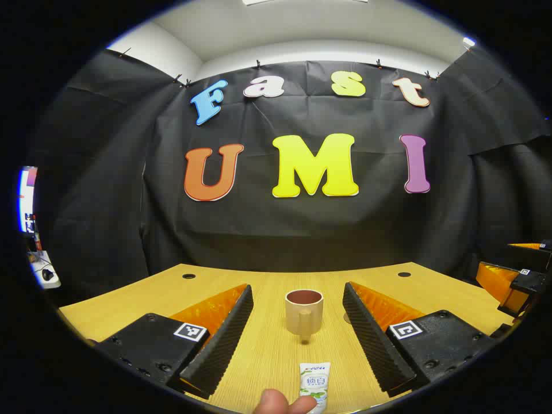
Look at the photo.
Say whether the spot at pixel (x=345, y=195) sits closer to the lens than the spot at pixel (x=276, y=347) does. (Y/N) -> N
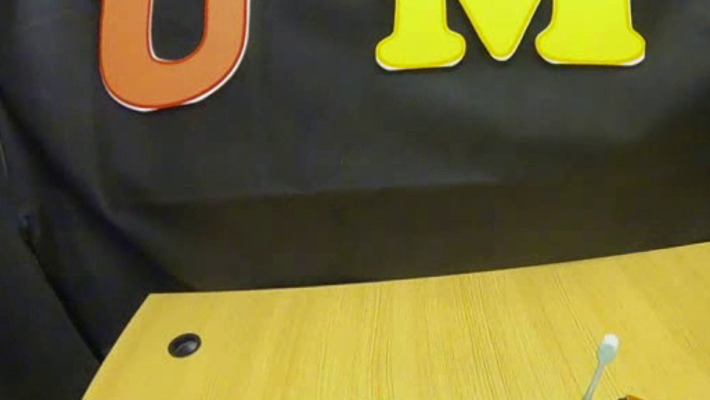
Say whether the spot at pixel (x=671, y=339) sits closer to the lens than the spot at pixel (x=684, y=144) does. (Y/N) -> Y
